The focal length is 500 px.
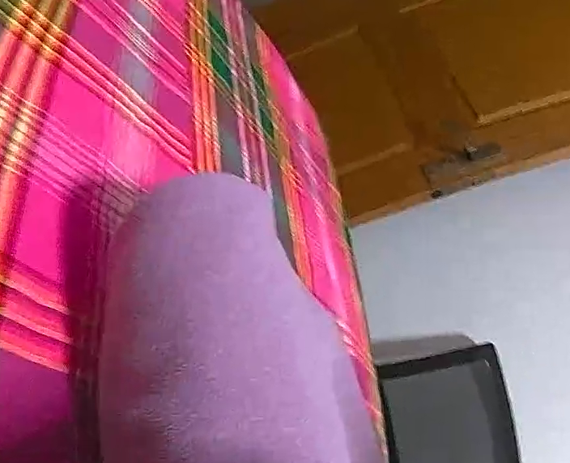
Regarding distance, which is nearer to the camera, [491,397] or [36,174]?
[36,174]

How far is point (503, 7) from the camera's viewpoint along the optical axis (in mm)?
1248

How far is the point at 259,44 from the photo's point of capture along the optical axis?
1.933 ft

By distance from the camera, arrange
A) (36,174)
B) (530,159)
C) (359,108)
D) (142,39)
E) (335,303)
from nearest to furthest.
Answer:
(36,174), (142,39), (335,303), (530,159), (359,108)

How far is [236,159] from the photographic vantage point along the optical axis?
34.7 cm

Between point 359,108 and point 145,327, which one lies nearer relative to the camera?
point 145,327

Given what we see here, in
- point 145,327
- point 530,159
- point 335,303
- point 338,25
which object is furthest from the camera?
point 338,25

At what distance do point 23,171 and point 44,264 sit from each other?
35 millimetres

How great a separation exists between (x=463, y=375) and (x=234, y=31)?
0.89 metres

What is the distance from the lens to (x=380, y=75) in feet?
4.28

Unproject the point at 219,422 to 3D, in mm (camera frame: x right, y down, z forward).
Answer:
(-16, 50, 121)

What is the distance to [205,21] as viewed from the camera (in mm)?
424

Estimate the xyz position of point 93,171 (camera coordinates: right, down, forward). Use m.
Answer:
(-0.076, -0.027, 0.190)

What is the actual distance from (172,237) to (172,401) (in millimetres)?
47

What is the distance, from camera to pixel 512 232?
119.4 cm

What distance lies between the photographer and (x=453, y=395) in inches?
41.20

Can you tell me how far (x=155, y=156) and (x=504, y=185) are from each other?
1209mm

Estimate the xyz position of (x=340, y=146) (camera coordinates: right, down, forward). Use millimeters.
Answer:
(143, -217, 1244)

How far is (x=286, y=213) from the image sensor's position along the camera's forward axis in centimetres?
40.7

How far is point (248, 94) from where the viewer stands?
1.478 ft

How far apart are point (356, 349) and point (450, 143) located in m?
0.78

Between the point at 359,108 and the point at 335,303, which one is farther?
the point at 359,108

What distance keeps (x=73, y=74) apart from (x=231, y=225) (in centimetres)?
12.1
